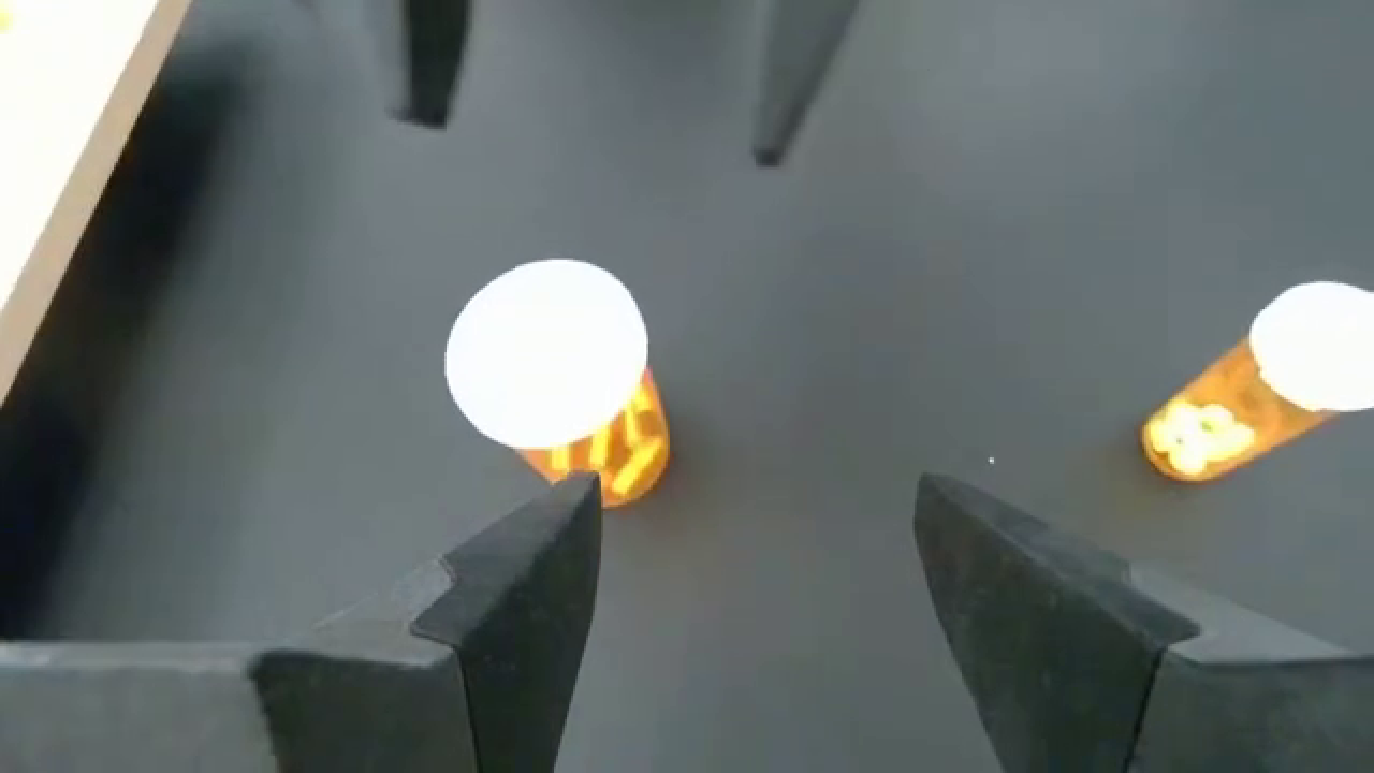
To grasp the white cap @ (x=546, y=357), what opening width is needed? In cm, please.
4.5 cm
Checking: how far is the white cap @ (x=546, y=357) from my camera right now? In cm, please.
15.5 cm
